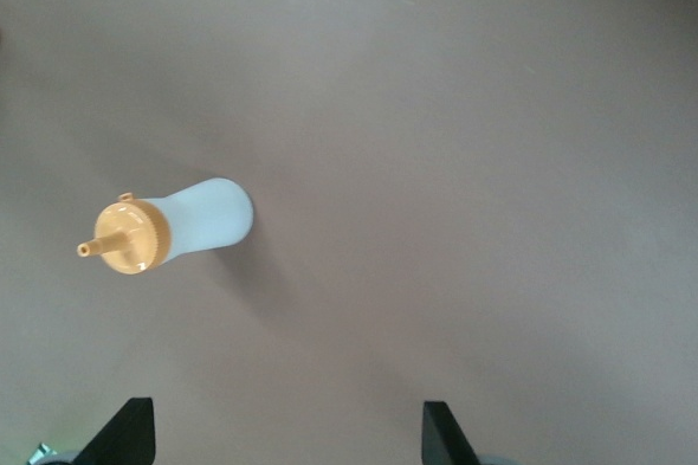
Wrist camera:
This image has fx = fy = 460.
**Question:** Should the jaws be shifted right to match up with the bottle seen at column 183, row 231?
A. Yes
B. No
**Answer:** B.

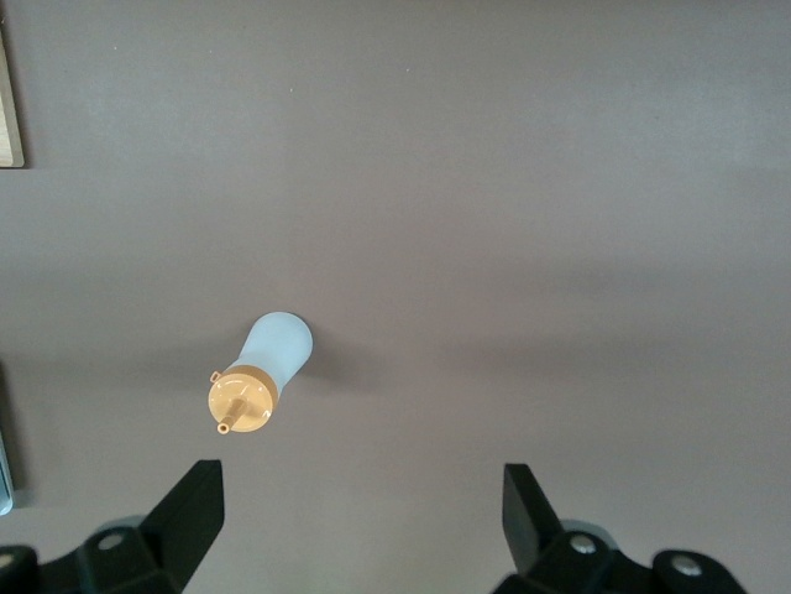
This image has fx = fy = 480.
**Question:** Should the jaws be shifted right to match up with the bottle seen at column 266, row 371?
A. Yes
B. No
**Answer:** B.

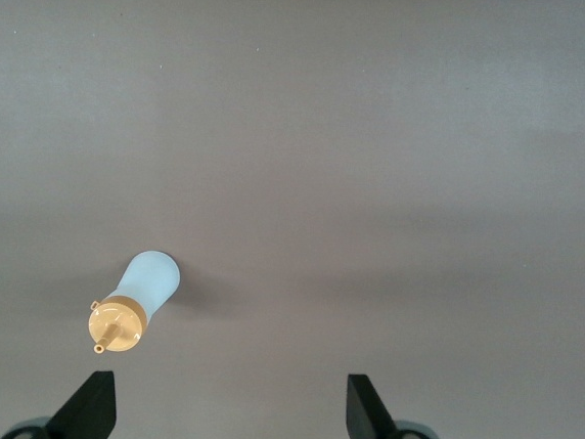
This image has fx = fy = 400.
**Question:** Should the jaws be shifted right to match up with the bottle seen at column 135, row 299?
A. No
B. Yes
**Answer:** A.

